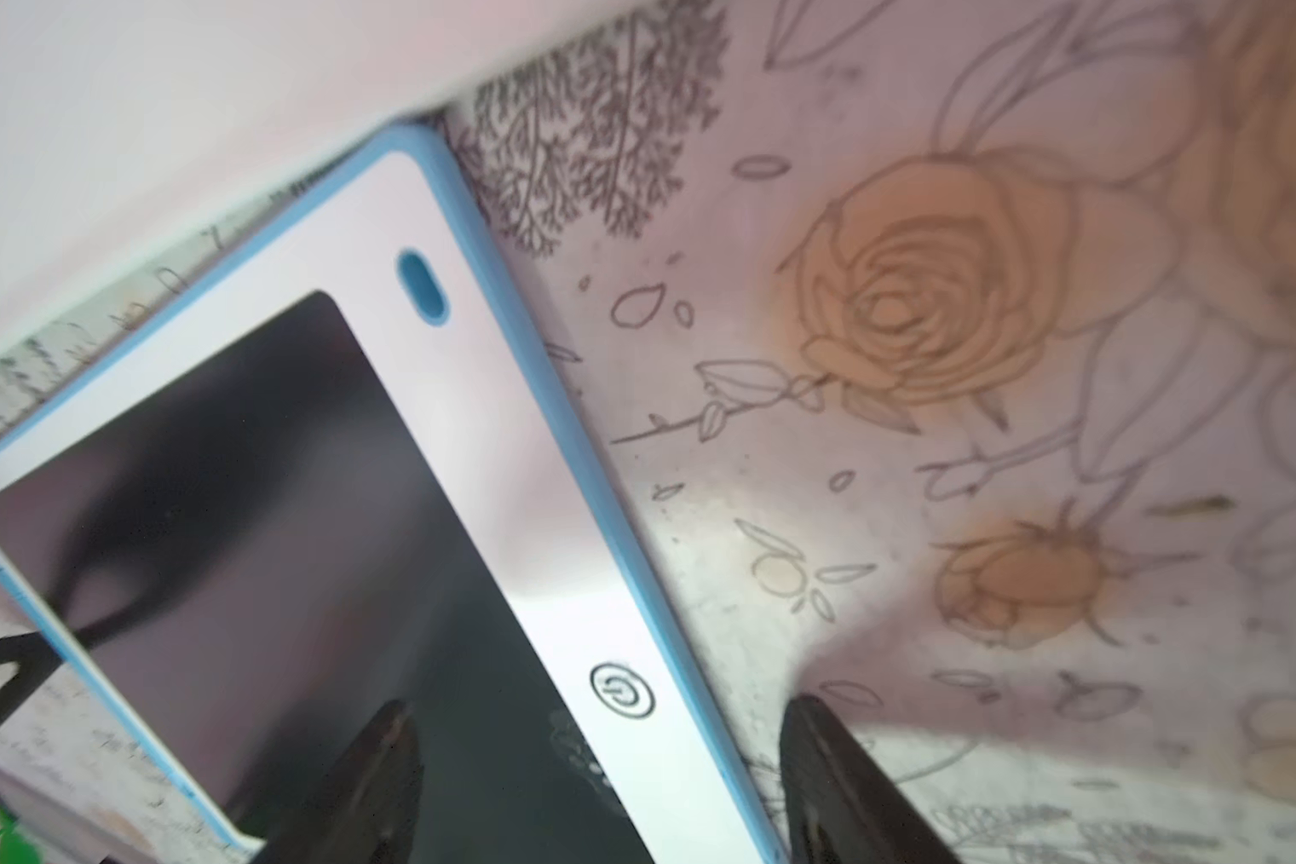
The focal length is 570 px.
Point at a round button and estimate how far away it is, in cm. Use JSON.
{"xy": [623, 691], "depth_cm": 10.3}
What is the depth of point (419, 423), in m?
0.088
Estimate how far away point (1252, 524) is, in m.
0.065
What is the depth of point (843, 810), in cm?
7.2
